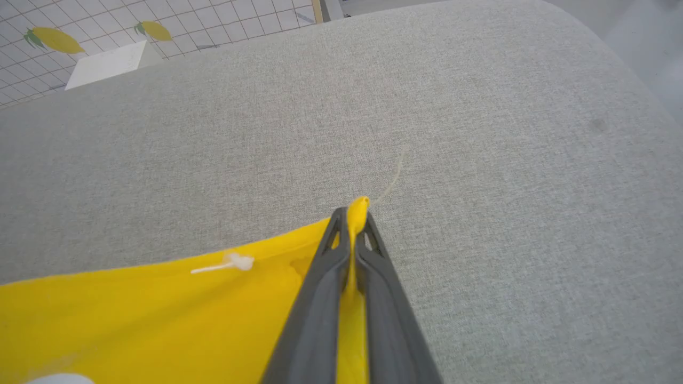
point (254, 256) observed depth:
154 millimetres
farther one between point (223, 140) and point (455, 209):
point (223, 140)
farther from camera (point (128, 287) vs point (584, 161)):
point (584, 161)
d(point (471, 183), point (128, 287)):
220 millimetres
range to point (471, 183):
174 millimetres
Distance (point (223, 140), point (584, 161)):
265 millimetres
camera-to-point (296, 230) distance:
165 millimetres
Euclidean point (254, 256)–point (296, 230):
29 millimetres
